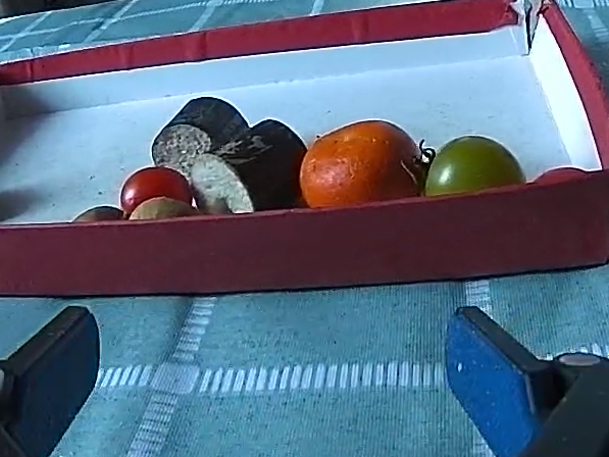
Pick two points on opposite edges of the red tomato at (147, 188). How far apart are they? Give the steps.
Actual size ≈ 2.6 cm
Edges: (121, 193), (188, 182)
Size in pixels = √((188 − 121)² + (193 − 182)²) = 68 px
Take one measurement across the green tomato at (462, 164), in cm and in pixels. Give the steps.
Actual size ≈ 2.9 cm
Edges: (429, 168), (515, 158)
Size in pixels = √((515 − 429)² + (168 − 158)²) = 87 px
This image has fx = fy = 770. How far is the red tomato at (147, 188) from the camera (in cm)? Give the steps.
Distance = focal length × actual size ÷ size in pixels = 770 × 2.6 ÷ 68 = 29.4 cm
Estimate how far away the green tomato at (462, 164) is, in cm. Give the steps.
Distance = focal length × actual size ÷ size in pixels = 770 × 2.9 ÷ 87 = 25.7 cm
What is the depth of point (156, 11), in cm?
61.5
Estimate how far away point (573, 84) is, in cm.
30.4
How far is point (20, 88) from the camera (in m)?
0.44
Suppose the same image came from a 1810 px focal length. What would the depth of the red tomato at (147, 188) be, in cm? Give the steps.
Distance = focal length × actual size ÷ size in pixels = 1810 × 2.6 ÷ 68 = 69.2 cm
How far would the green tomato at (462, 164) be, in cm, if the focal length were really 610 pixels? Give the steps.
Distance = focal length × actual size ÷ size in pixels = 610 × 2.9 ÷ 87 = 20.3 cm
